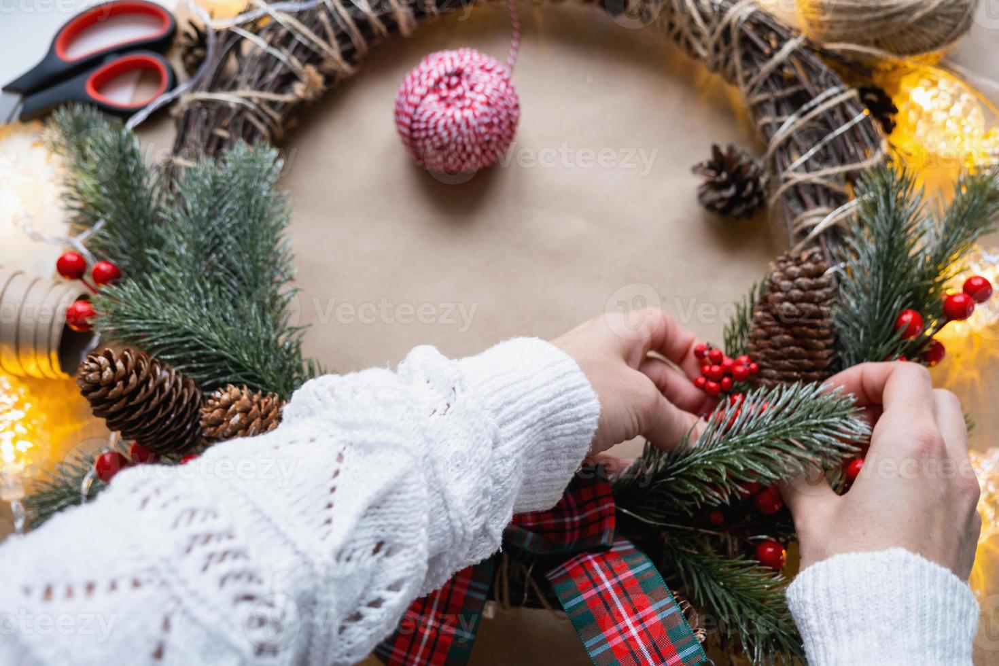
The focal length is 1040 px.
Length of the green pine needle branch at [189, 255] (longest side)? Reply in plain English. Maybe 20.3 cm.
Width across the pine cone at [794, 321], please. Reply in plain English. Just about 4.4 cm.
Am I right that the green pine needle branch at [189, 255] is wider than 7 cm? Yes
